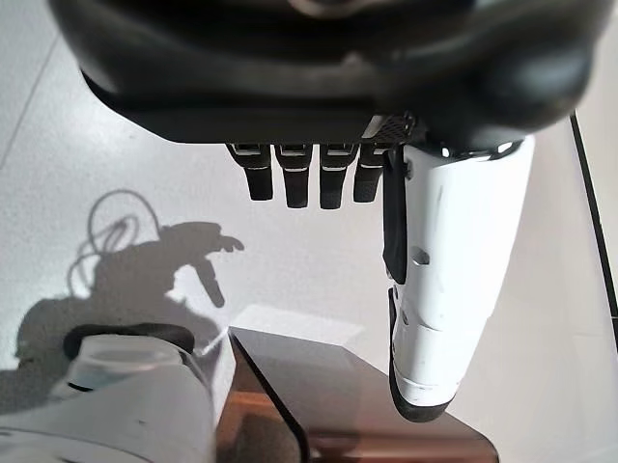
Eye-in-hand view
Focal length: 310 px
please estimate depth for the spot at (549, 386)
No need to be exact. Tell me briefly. I'd say 106 centimeters.
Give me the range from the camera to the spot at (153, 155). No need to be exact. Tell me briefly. Estimated at 59 centimeters.
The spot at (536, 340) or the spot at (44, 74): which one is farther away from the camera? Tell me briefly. The spot at (536, 340) is further.
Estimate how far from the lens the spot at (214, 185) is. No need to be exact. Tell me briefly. About 64 centimeters.
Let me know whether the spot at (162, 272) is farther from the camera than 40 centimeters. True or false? true
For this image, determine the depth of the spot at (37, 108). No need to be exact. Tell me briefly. The spot at (37, 108) sits about 52 centimeters away.
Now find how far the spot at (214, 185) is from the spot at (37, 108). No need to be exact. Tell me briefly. Somewhere around 30 centimeters.
